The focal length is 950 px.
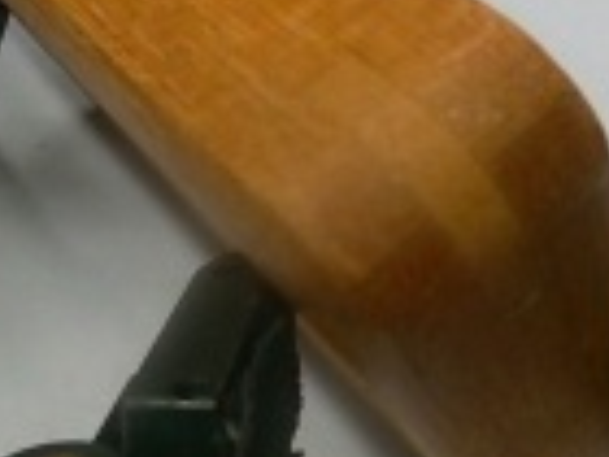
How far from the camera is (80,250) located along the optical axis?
0.695ft

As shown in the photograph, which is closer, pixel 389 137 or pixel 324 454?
pixel 389 137

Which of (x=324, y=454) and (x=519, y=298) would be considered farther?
(x=324, y=454)

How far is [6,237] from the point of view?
0.215 metres

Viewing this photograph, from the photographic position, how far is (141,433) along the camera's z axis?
75 mm

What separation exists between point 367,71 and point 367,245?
14 mm

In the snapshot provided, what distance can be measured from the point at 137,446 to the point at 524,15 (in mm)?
230

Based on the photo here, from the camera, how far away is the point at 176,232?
0.705 ft

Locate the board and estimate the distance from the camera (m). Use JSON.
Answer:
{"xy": [337, 84], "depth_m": 0.075}

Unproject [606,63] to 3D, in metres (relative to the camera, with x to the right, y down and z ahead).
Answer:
(0.084, -0.046, 0.258)

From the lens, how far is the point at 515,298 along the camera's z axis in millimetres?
73

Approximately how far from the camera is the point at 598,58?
260 millimetres

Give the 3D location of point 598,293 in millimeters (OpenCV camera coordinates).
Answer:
(25, 6, 79)

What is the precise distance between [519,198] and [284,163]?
18 millimetres

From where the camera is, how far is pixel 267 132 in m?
0.076

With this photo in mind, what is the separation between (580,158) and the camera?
71mm

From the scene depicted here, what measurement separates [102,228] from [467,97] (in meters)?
0.157
